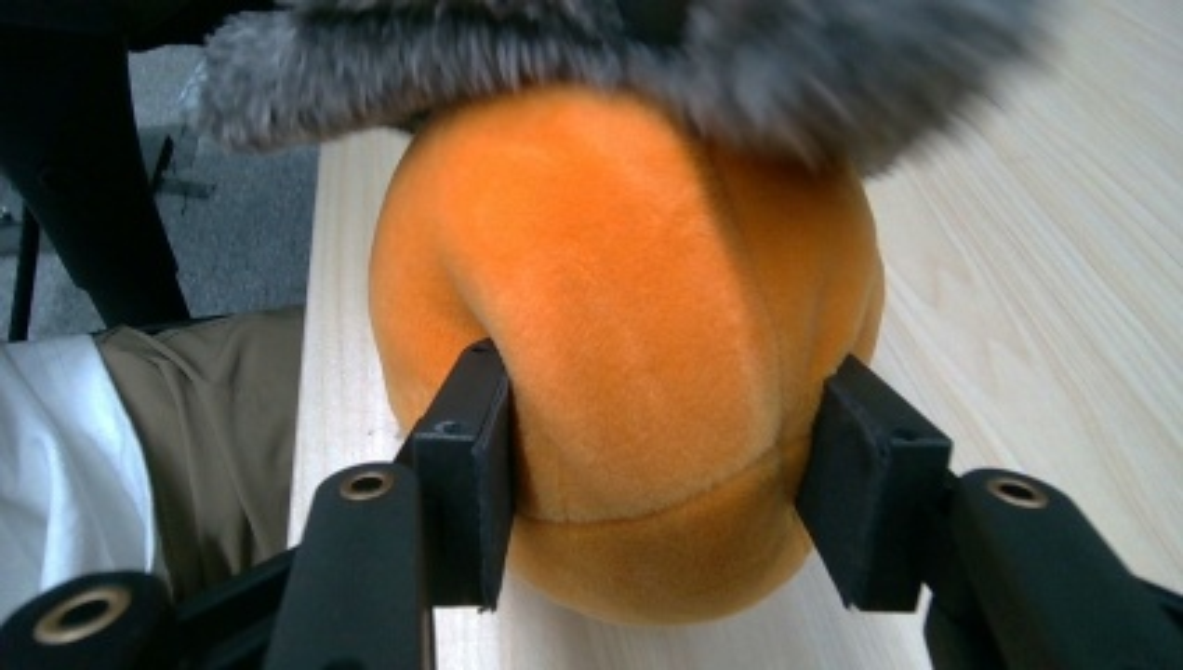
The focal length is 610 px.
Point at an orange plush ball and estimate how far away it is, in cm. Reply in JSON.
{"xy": [654, 258], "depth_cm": 7.5}
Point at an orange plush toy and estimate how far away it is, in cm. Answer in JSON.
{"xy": [626, 230], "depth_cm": 7.4}
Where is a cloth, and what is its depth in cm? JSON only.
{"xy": [76, 489], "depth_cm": 23.3}
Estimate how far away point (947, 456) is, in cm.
7.0
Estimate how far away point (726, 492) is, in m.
0.081
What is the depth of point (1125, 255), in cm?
26.1
